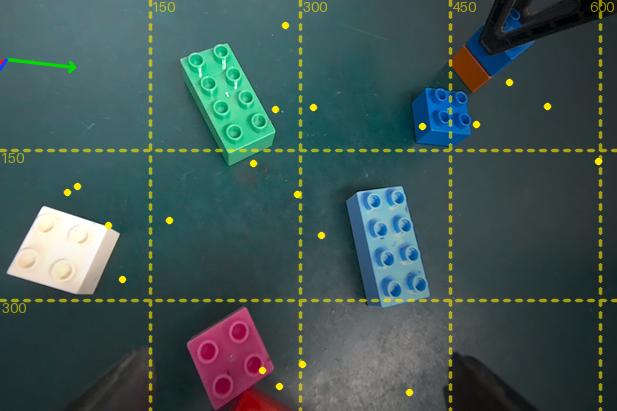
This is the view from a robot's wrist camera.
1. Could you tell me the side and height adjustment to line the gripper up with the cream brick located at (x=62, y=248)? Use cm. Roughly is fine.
left by 11 centimeters; up by 0 centimeters
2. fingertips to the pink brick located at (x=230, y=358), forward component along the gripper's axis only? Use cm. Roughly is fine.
approximately 4 centimeters
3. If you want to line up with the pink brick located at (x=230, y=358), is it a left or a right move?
left
